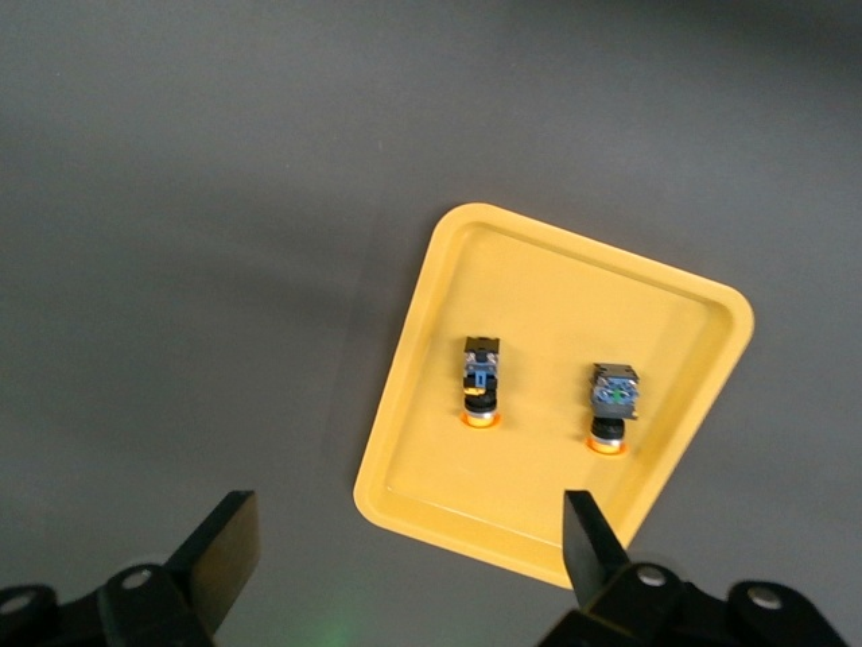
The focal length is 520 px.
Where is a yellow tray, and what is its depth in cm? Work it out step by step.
Location: (570, 302)
Opposite edges: (397, 352), (683, 450)
Apparent span = √((683 − 397)² + (450 − 352)²) = 302 px
Real span ≈ 26.7 cm
Depth = focal length × real span ÷ apparent span = 520 × 26.7 ÷ 302 = 46.0 cm
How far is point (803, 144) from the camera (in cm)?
39.0
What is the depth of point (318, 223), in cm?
45.3
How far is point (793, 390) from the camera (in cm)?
45.6
